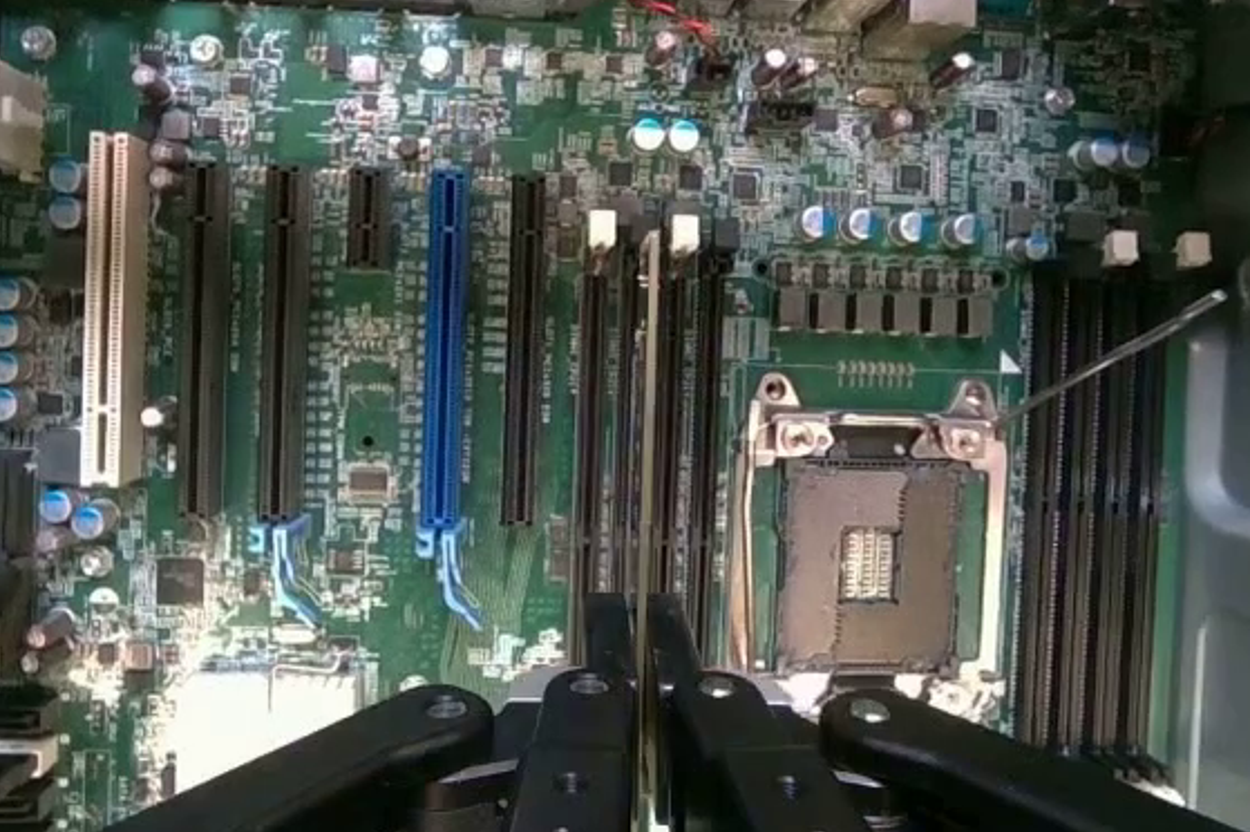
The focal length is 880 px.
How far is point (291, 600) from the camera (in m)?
0.213
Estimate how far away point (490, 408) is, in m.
0.233
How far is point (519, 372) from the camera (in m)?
0.227
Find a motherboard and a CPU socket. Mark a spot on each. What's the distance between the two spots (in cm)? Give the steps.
Motherboard: at (392, 99), depth: about 23.0 cm
CPU socket: at (870, 546), depth: about 23.9 cm
Offset across the image: about 17.5 cm
Depth offset = 23.9 - 23.0 = 0.9 cm
Distance = sqrt(offset across the image^2 + depth offset^2) = sqrt(17.5^2 + 0.9^2) = 17.5 cm
